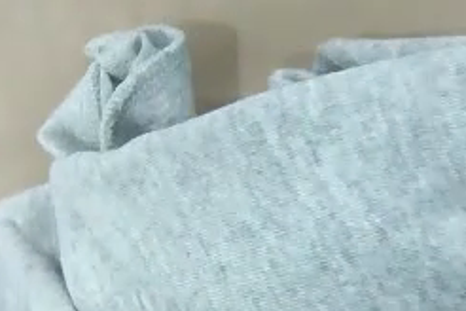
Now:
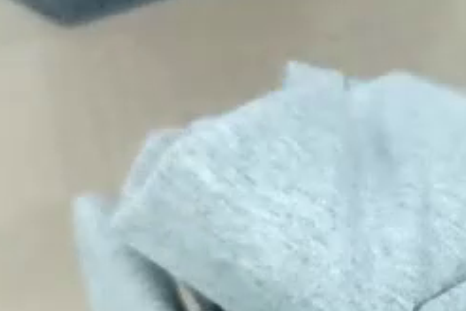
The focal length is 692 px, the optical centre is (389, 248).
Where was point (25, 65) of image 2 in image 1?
out of view
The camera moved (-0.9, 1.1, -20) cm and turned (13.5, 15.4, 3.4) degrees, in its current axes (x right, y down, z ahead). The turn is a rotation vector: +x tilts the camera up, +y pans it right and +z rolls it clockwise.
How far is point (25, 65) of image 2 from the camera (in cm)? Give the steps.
In image 1: out of view, so can't triangulate
Depth ≈ 37.7 cm
